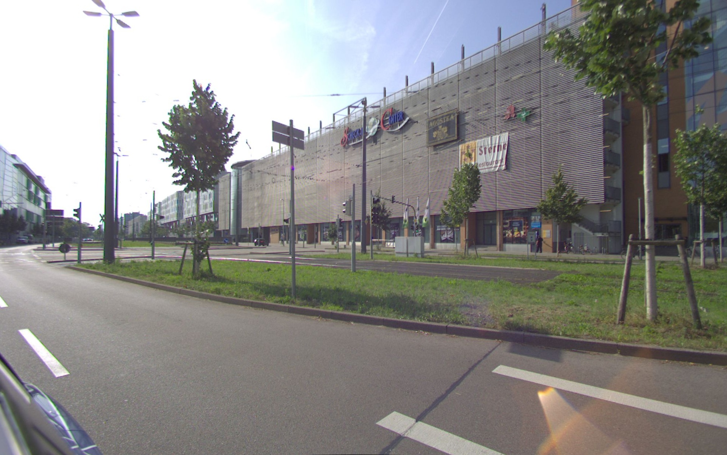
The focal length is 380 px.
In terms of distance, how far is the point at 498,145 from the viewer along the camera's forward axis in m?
43.0

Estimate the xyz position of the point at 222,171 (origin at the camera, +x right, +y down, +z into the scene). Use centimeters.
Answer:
(-457, -179, 1271)

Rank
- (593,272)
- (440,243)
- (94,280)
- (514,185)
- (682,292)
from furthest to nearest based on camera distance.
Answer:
(440,243) → (514,185) → (593,272) → (94,280) → (682,292)

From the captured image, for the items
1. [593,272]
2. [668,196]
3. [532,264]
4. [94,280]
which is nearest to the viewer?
[94,280]

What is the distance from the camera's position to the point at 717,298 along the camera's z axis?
8.26m

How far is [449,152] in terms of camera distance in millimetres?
49180

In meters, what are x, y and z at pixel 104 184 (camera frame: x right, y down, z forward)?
(-12.29, -1.99, 18.32)

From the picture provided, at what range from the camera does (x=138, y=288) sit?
34.2 ft

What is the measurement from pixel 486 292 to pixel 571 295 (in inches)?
71.1

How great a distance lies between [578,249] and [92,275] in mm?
39638

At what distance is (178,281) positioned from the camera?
1075 cm

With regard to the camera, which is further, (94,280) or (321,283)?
(94,280)

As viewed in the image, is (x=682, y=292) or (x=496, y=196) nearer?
(x=682, y=292)

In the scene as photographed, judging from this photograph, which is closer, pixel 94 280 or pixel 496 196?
pixel 94 280

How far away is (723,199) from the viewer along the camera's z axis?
906 inches

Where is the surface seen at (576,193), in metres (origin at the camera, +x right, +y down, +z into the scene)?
(17.50, -2.50, 30.20)

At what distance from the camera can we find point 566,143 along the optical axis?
4057 cm

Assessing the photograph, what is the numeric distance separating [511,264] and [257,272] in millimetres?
12577

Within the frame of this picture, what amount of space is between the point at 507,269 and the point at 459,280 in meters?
6.32

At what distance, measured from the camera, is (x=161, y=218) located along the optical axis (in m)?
24.8

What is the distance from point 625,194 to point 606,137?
6.22 m

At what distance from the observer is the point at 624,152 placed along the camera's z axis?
124 ft

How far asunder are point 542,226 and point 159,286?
3811 cm
